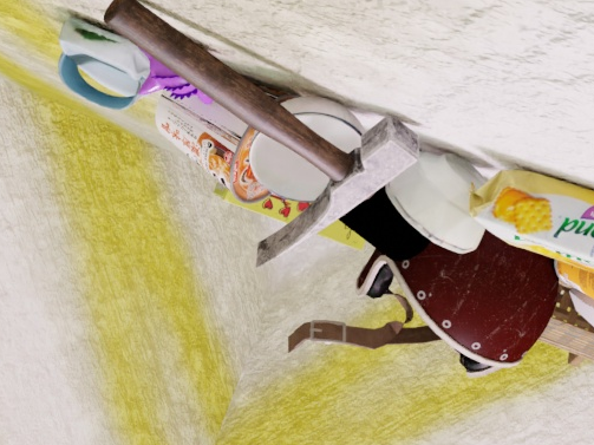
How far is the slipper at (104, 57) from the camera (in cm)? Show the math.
Edge pixels: (60, 31), (149, 75)
True size across the view ≈ 11.3 cm
Apparent size = sqrt((149 - 60)^2 + (75 - 31)^2) = 99 px
Focal length ≈ 1080 px
Depth = focal length * true size / apparent size = 1080 * 11.3 / 99 = 123.3 cm
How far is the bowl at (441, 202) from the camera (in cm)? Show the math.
Edge pixels: (403, 171), (478, 246)
True size across the view ≈ 10.7 cm
Apparent size = sqrt((478 - 403)^2 + (246 - 171)^2) = 106 px
Depth = focal length * true size / apparent size = 1080 * 10.7 / 106 = 109.0 cm
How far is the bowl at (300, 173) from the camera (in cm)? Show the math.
Edge pixels: (340, 105), (269, 191)
True size across the view ≈ 10.9 cm
Apparent size = sqrt((340 - 269)^2 + (191 - 105)^2) = 112 px
Depth = focal length * true size / apparent size = 1080 * 10.9 / 112 = 105.1 cm
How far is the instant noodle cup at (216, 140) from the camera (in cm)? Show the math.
Edge pixels: (161, 91), (277, 196)
True size across the view ≈ 16.2 cm
Apparent size = sqrt((277 - 161)^2 + (196 - 91)^2) = 156 px
Depth = focal length * true size / apparent size = 1080 * 16.2 / 156 = 112.2 cm
